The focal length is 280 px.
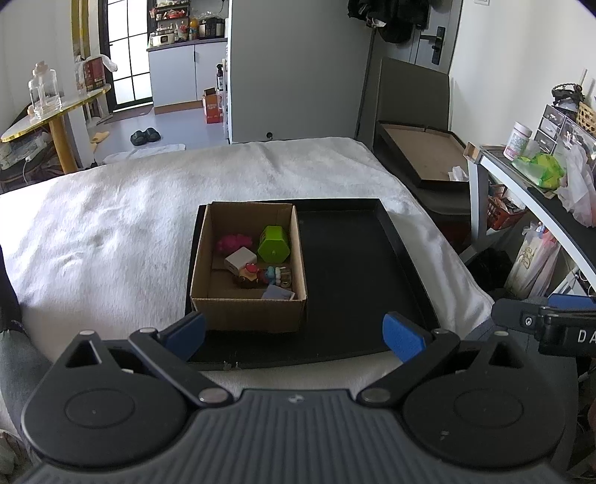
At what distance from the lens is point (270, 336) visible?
1.263 ft

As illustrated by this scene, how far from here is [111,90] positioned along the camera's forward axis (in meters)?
2.279

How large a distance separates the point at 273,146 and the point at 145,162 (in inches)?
16.28

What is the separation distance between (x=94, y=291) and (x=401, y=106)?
1110mm

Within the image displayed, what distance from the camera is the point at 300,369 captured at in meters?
0.354

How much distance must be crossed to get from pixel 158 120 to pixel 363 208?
2.408 meters

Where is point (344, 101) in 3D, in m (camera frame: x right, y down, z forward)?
(0.344, -0.981, 1.660)

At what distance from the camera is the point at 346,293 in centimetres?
45.1

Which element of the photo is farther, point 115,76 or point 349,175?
point 115,76

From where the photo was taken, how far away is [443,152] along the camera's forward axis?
0.890 meters

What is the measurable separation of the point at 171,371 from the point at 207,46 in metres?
2.833

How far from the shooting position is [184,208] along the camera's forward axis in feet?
1.939

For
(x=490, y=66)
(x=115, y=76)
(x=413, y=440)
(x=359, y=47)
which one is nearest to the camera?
(x=413, y=440)

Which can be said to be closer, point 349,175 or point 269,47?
point 349,175

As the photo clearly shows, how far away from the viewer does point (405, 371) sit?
0.067 metres

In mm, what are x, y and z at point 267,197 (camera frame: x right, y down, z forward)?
(-61, -116, 640)

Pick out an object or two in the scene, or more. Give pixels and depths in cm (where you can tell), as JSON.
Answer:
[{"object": "grey-lilac block", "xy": [276, 293]}, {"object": "white blanket", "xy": [111, 222], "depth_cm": 54.2}, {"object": "round side table", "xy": [48, 115]}, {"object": "glass jar", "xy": [44, 89]}, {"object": "white cube", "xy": [240, 259], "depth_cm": 44.2}, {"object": "pink toy", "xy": [229, 244], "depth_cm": 45.8}]

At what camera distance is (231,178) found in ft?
2.292
